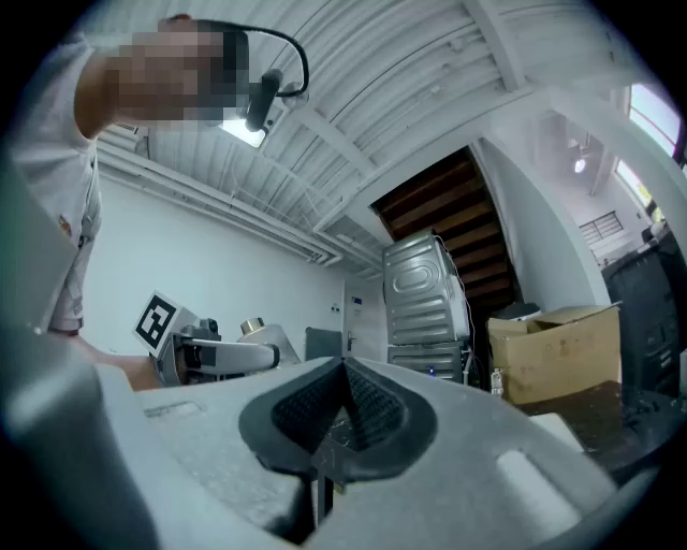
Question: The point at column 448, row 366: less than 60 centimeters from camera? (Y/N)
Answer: N

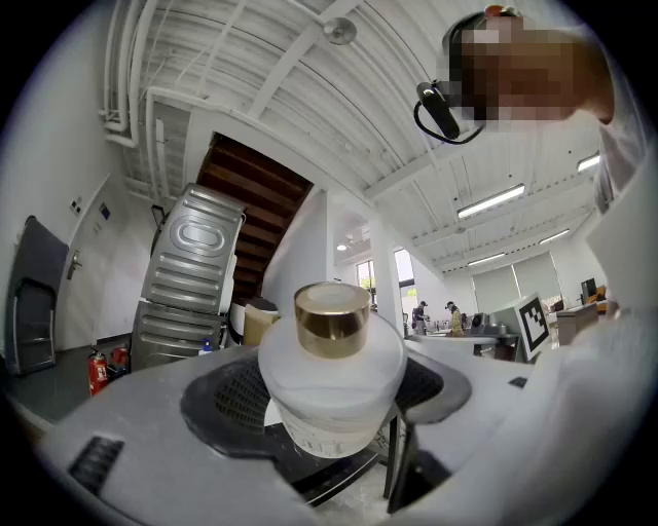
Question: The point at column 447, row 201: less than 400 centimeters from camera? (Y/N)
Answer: Y

